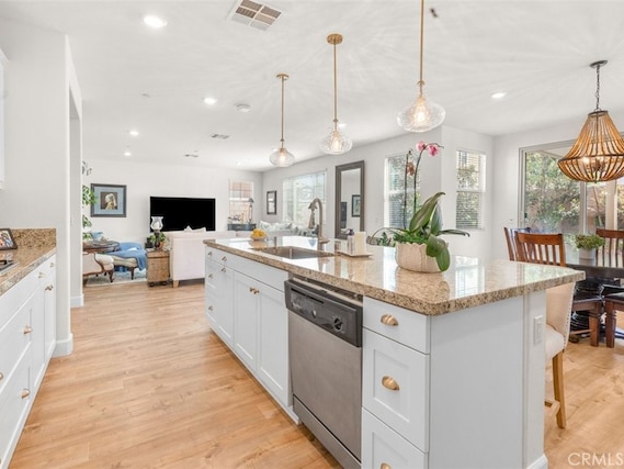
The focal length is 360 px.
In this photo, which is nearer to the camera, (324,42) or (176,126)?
(324,42)

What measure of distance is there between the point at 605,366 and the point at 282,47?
3492mm

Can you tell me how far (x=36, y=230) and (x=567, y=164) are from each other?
15.2ft

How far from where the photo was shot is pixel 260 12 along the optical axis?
7.93 feet

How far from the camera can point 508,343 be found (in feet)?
4.34

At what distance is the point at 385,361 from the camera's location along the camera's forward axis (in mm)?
1236

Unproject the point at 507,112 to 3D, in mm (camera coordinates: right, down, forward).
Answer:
(2491, -1551, 4535)

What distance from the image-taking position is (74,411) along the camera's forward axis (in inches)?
81.0

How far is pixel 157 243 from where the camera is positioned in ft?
19.6

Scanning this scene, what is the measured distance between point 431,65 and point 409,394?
2967 millimetres

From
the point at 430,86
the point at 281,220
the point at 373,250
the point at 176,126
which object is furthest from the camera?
the point at 281,220

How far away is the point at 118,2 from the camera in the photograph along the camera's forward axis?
2329 millimetres

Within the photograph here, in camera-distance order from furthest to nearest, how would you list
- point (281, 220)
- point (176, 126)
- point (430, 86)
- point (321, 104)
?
1. point (281, 220)
2. point (176, 126)
3. point (321, 104)
4. point (430, 86)

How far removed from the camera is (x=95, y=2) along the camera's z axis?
2.33 m

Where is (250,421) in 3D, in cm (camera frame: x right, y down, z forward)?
(-34, 102, 196)

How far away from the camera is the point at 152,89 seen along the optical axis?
12.6 ft

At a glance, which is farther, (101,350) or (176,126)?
(176,126)

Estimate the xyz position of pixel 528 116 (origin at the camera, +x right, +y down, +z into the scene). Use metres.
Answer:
(2.85, -1.54, 4.68)

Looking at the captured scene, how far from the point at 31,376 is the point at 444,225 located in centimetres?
504

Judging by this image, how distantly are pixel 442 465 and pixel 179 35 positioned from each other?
3.09 m

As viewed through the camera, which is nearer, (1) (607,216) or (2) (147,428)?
(2) (147,428)

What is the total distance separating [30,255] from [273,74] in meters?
2.48

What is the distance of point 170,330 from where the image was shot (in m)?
3.48
